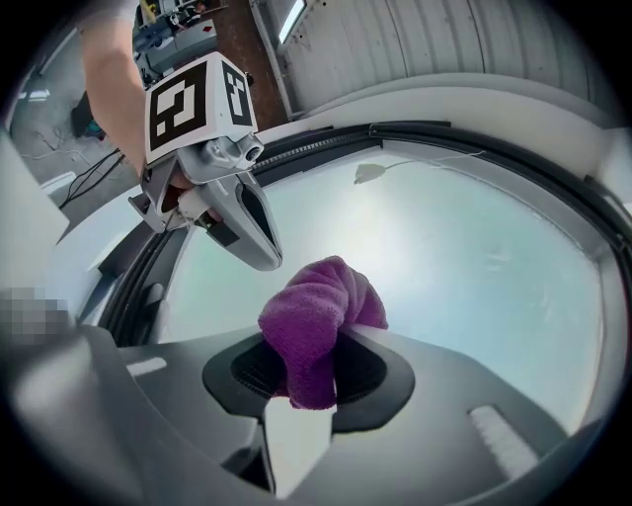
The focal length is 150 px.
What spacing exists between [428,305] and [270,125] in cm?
414.4

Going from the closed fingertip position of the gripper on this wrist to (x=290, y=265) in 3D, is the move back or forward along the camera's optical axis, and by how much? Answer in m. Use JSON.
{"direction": "forward", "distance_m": 0.100}

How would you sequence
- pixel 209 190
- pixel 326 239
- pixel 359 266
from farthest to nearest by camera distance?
pixel 326 239, pixel 359 266, pixel 209 190

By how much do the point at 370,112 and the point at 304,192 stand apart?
1588 millimetres

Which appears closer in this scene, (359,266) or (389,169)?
(359,266)

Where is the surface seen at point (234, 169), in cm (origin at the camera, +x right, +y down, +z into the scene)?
(-7.2, -7.2, 11.9)

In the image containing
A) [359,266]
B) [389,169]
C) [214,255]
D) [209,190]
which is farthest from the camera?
[389,169]

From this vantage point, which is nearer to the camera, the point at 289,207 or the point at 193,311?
the point at 193,311

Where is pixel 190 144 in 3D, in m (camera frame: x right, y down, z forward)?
(-0.082, -0.068, 0.070)

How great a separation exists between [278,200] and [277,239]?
0.242 m

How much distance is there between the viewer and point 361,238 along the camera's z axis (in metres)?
0.205

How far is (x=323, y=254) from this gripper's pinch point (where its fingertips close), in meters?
0.109

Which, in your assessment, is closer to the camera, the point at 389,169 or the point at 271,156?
the point at 389,169

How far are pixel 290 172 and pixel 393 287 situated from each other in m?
0.466

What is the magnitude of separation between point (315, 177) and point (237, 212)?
35.8 cm

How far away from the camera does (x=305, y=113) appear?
99.16 inches

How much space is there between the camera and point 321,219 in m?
0.262

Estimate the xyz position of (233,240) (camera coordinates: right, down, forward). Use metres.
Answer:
(-0.070, -0.006, 0.123)

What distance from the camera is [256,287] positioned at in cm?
19.6

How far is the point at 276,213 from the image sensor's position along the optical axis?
0.319 m

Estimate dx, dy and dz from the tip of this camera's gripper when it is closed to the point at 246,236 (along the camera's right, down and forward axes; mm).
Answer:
(-51, -62, 16)

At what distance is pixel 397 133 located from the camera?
0.376m

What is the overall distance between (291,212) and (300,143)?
1.047ft

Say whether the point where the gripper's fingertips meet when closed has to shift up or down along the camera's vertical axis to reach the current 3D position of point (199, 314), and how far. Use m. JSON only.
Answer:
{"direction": "down", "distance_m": 0.048}

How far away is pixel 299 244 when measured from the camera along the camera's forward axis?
231mm

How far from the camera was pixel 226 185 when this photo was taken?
11.0 cm

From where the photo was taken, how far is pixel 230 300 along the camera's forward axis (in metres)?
0.190
